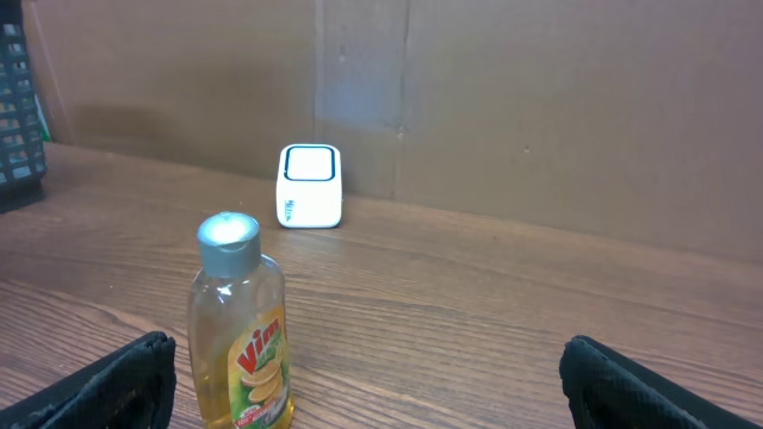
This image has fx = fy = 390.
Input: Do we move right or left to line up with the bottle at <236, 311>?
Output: left
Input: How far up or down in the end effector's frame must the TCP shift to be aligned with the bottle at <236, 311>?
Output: down 6.7 cm
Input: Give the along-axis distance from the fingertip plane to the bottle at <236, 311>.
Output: 9.9 cm
